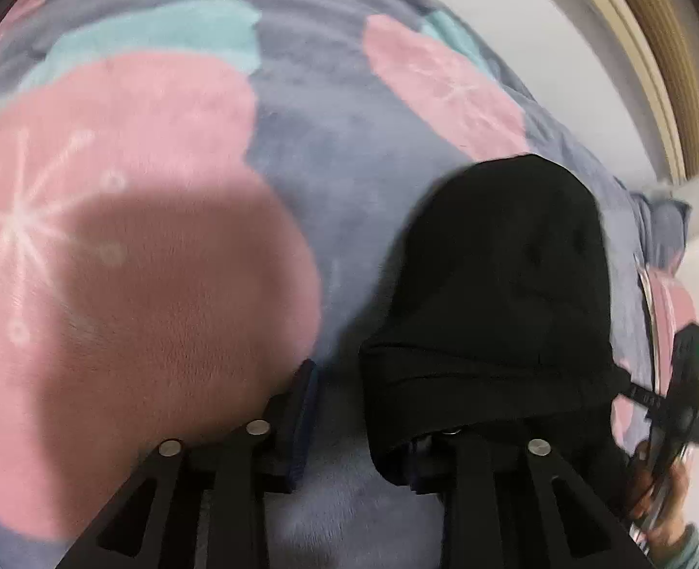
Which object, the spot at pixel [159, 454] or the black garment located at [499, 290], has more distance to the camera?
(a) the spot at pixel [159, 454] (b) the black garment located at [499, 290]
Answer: (b) the black garment located at [499, 290]
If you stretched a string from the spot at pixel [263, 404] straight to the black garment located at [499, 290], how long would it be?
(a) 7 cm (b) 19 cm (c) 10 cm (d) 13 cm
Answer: (c) 10 cm
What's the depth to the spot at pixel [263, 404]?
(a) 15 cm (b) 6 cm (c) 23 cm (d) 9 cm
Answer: (d) 9 cm
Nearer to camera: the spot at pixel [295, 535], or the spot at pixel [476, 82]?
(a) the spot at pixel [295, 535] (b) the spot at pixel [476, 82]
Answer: (a) the spot at pixel [295, 535]
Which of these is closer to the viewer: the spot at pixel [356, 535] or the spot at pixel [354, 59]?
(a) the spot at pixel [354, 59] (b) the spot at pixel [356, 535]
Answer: (b) the spot at pixel [356, 535]
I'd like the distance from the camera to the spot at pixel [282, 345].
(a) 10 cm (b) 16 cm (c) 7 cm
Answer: (a) 10 cm
